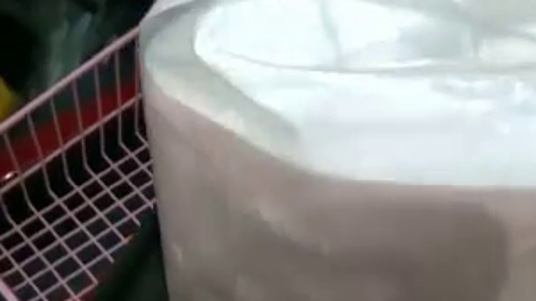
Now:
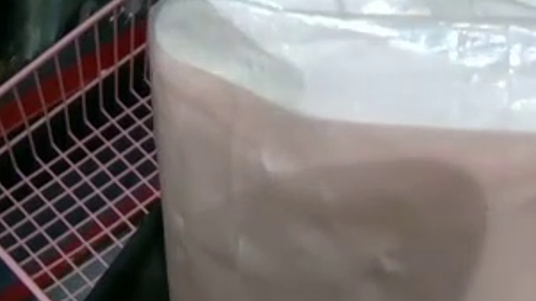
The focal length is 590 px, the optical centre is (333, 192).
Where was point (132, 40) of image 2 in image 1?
hidden
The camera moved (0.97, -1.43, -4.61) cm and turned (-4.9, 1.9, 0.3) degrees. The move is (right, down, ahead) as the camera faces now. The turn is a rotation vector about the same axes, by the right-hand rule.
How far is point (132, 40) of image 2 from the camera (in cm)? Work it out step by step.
In image 1: hidden, so can't triangulate
Depth by eye ≈ 88.5 cm
